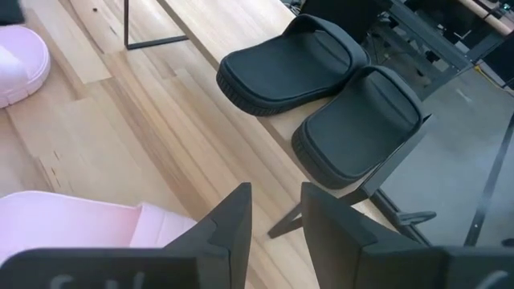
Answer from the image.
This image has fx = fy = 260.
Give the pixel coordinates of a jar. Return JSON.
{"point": null}

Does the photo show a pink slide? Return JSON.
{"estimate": true}

